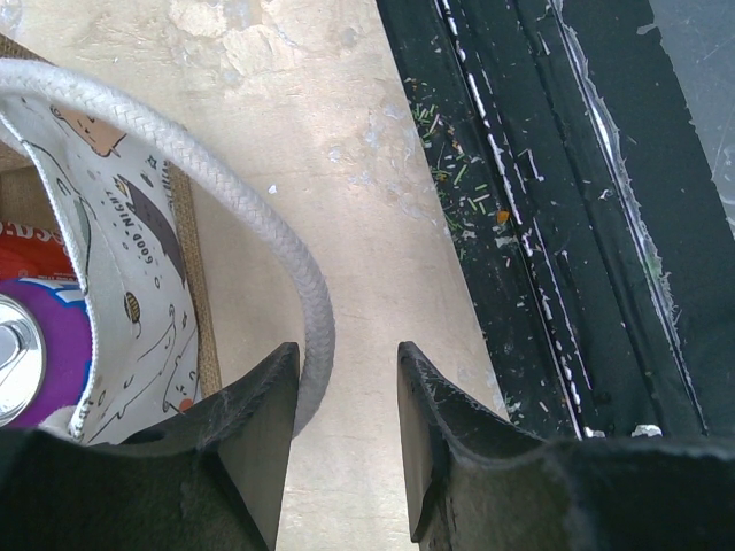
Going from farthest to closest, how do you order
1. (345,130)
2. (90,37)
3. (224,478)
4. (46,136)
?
1. (90,37)
2. (345,130)
3. (46,136)
4. (224,478)

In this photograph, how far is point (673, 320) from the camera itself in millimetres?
247

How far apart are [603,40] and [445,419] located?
0.271 metres

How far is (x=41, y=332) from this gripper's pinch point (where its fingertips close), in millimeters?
121

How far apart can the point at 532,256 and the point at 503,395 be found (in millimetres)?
88

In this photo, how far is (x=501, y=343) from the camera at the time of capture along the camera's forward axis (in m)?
0.279

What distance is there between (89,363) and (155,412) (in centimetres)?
3.9

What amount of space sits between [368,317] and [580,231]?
5.28 inches

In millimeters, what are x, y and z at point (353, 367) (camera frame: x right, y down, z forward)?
(-12, 53, 270)

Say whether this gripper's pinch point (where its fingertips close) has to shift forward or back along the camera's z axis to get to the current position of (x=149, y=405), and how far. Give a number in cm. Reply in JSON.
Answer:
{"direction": "forward", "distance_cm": 4.6}

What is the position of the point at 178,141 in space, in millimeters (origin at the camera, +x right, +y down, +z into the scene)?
(-57, -40, 130)

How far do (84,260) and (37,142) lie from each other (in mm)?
44

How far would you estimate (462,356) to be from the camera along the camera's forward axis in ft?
0.866

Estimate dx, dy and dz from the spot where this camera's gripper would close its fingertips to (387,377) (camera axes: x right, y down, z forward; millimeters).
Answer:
(17, 34, 119)

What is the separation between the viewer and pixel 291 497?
268mm

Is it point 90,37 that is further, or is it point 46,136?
point 90,37

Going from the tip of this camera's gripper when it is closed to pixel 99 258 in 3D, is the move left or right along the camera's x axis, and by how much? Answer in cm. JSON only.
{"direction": "left", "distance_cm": 9.3}

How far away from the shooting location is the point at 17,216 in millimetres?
290

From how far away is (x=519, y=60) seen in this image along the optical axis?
0.267m

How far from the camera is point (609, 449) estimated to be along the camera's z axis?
3.3 centimetres

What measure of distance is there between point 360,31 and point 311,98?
5.3 centimetres

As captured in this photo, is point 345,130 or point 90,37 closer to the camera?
point 345,130

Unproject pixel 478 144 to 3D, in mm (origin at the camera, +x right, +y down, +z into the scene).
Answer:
(68, -87, 288)

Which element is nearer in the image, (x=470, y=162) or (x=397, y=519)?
(x=397, y=519)

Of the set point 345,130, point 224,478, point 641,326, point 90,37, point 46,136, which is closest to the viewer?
point 224,478

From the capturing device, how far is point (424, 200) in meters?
0.272

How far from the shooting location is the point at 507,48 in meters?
0.269
